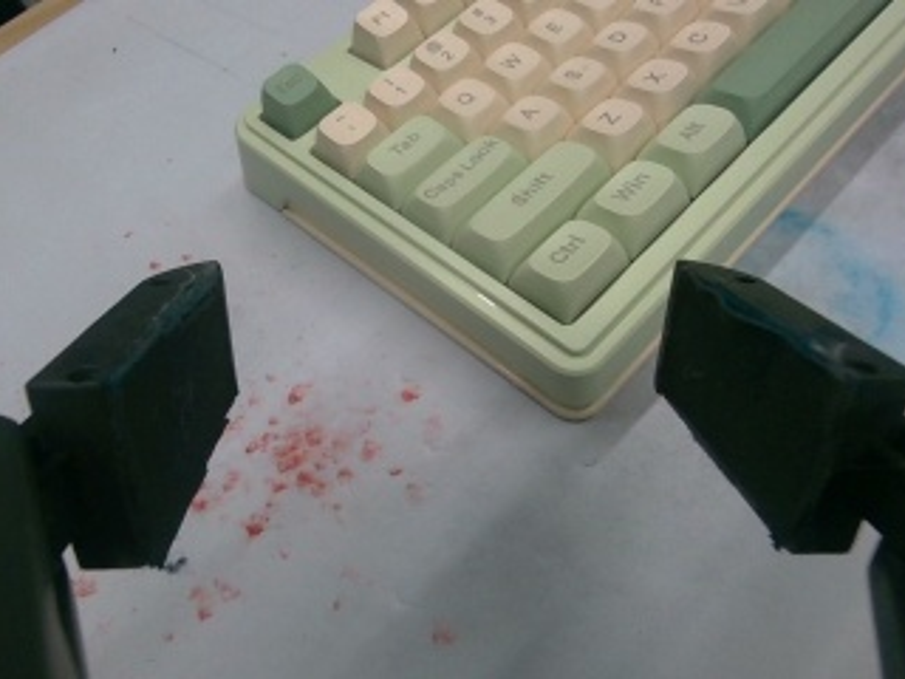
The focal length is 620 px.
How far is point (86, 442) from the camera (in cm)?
7.2
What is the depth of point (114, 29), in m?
0.322
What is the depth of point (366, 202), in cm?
16.5
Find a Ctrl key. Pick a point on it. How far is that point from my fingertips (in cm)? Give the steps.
Where the fingertips would meet: pixel (443, 313), depth ≈ 10.8 cm
Ctrl key: pixel (578, 261), depth ≈ 13.5 cm
Ahead = object depth − fingertip depth = 13.5 − 10.8 = 2.7 cm
Right of the fingertips ≈ 3.1 cm
Down from the fingertips ≈ -1.3 cm
Distance = √(ahead² + right² + down²) = √(2.7² + 3.1² + (-1.3)²) = 4.3 cm
